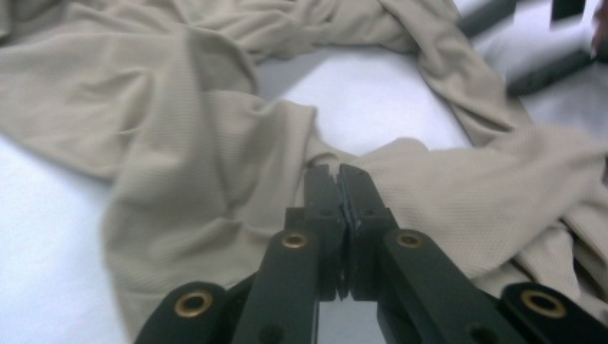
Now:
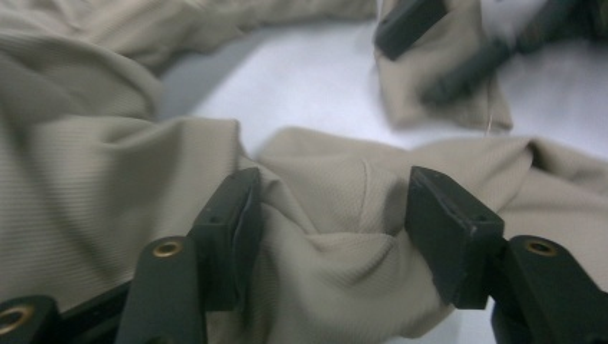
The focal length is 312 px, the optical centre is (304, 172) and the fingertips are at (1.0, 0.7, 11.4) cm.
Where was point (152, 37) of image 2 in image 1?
[264, 41]
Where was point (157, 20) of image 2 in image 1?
[269, 29]
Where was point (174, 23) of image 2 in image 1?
[279, 33]
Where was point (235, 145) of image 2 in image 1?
[310, 127]
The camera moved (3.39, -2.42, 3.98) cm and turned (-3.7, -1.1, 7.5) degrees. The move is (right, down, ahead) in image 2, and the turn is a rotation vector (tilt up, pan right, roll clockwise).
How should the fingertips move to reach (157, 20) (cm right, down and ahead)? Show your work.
Same point in image 1: (269, 29)
Lens distortion: small
Corrected for the turn = (269, 29) rotated by (3.7, 1.1, -7.5) degrees = (254, 10)
Shift in x = 254 - 157 = 97 px
Pixels from centre = 254 - 304 = -50 px
Depth = (focal length · move right - pixels from centre · move ahead) / shift = (312 · 3.39 - (-50) · 3.98) / 97 = (1057.68 - (-199)) / 97 = 1256.68 / 97 = 13.0 cm
Right of the camera = (x - centre x) · depth / focal length = (157 - 304) · 13.0 / 312 = -6.1 cm
Down from the camera = (y - centre y) · depth / focal length = (20 - 172) · 13.0 / 312 = -6.3 cm
Offset = (right, down, depth) - fingertips = (-6.1, -6.3, 13.0) - (1.0, 0.7, 11.4) = (-7.1, -7.0, 1.6) cm
Would closing now pinch that exact spot? no
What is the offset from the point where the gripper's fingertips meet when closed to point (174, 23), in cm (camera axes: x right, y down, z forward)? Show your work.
Same point in image 1: (279, 33)
Lens distortion: small
Corrected for the turn = (279, 33) rotated by (3.7, 1.1, -7.5) degrees = (265, 13)
Shift in x = 265 - 174 = 91 px
Pixels from centre = 265 - 304 = -39 px
Depth = (focal length · move right - pixels from centre · move ahead) / shift = (312 · 3.39 - (-39) · 3.98) / 91 = (1057.68 - (-155.22)) / 91 = 1212.9 / 91 = 13.3 cm
Right of the camera = (x - centre x) · depth / focal length = (174 - 304) · 13.3 / 312 = -5.5 cm
Down from the camera = (y - centre y) · depth / focal length = (23 - 172) · 13.3 / 312 = -6.4 cm
Offset = (right, down, depth) - fingertips = (-5.5, -6.4, 13.3) - (1.0, 0.7, 11.4) = (-6.5, -7.1, 1.9) cm
Would closing now pinch that exact spot? no
